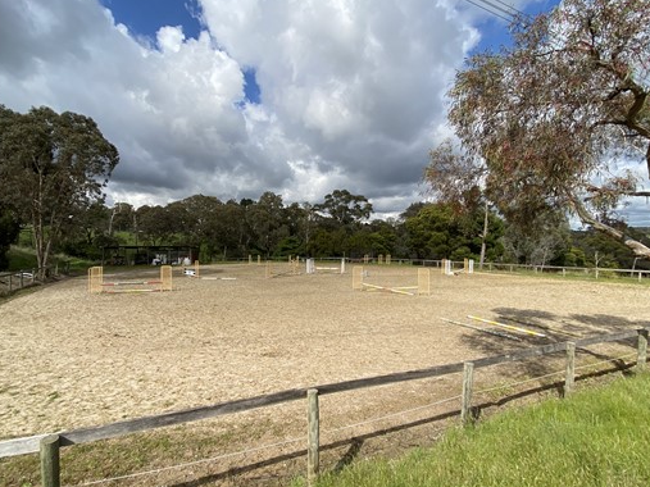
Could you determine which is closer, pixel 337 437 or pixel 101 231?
pixel 337 437

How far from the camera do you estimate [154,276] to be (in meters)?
30.2

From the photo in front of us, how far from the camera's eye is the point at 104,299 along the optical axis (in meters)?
16.2

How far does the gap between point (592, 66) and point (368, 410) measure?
5.78 m

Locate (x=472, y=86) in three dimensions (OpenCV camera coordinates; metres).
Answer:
(2.40, -2.57, 6.42)

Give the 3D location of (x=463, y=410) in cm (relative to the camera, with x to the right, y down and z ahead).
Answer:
(161, 198, 442)

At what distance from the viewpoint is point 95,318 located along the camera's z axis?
11718 millimetres

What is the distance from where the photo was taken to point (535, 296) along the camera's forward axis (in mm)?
18922

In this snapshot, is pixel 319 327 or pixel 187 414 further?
pixel 319 327

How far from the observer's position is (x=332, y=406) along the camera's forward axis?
541cm

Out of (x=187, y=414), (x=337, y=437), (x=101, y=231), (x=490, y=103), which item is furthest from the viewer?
(x=101, y=231)

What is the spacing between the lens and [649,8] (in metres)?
5.33

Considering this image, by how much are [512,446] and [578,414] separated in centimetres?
133

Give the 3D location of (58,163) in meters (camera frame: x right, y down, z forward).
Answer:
(-17.37, -5.18, 23.11)

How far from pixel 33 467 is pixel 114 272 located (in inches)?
1380

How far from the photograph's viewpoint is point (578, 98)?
5.50 meters

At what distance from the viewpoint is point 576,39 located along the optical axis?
18.3ft

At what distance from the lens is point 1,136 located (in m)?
21.8

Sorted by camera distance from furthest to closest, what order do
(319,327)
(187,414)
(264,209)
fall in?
(264,209), (319,327), (187,414)

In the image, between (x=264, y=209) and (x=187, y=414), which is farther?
(x=264, y=209)

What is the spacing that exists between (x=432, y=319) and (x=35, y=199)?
24.7 meters

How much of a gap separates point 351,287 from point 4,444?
20323 millimetres

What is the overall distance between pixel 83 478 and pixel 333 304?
12.4 meters
